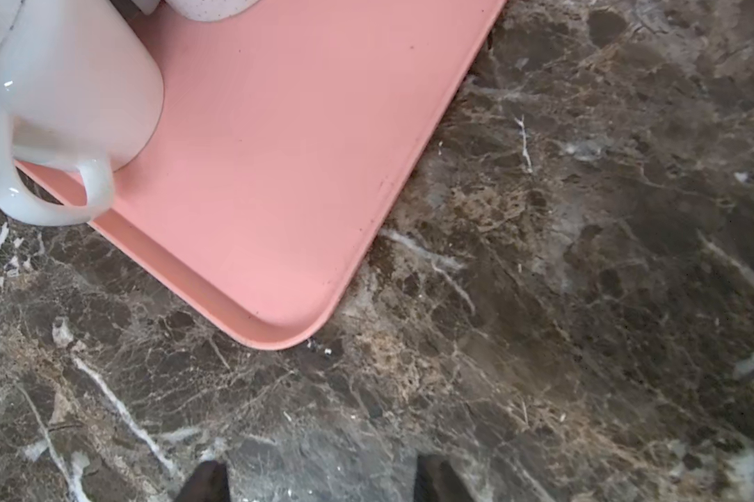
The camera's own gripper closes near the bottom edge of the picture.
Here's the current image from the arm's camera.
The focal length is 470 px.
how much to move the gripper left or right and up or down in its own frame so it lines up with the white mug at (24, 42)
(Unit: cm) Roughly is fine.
left 12, then up 6
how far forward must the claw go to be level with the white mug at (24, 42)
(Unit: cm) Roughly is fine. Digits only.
13
